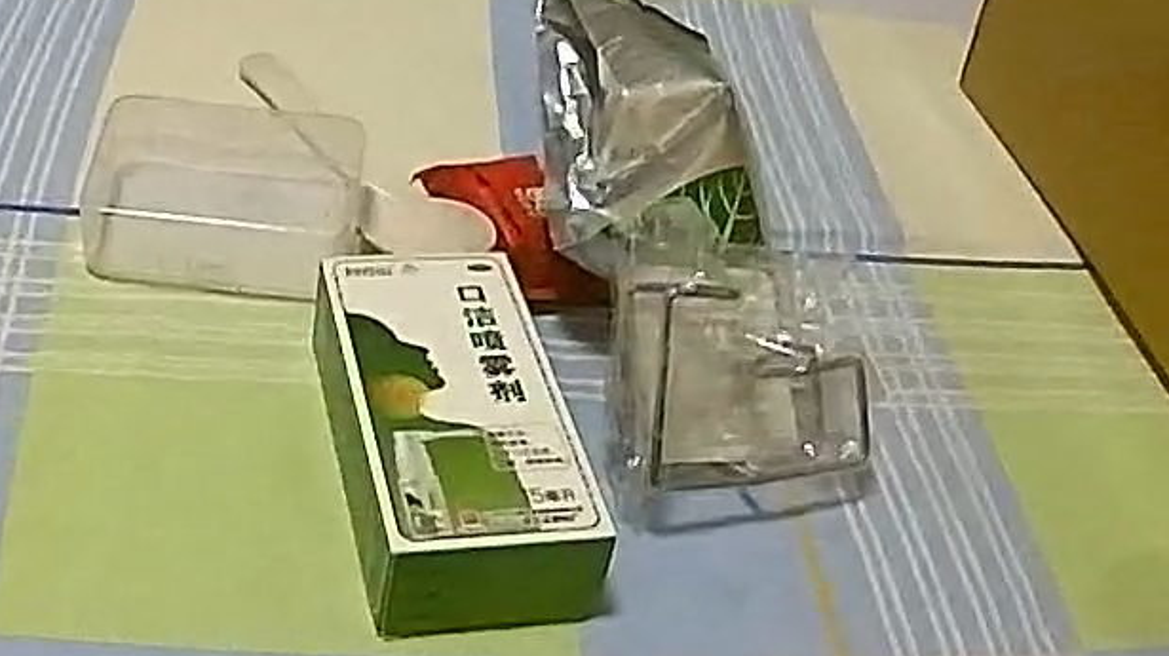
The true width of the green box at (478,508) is 6 centimetres.
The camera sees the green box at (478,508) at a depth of 34 centimetres.
